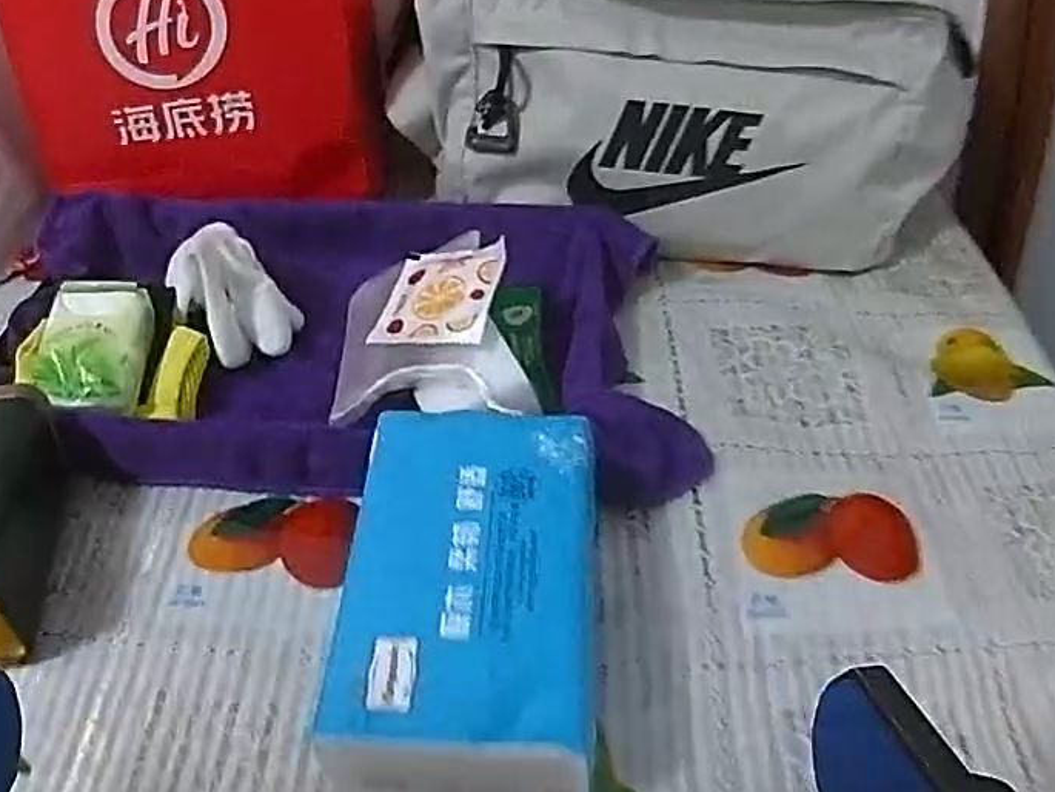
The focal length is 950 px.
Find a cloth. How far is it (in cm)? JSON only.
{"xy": [265, 430], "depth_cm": 42.6}
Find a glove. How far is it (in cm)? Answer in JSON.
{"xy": [214, 278], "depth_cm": 49.1}
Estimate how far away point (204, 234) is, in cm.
49.5
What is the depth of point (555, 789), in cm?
28.9
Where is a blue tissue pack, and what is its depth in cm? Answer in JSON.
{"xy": [455, 701], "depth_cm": 28.7}
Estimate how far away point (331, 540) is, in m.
0.42
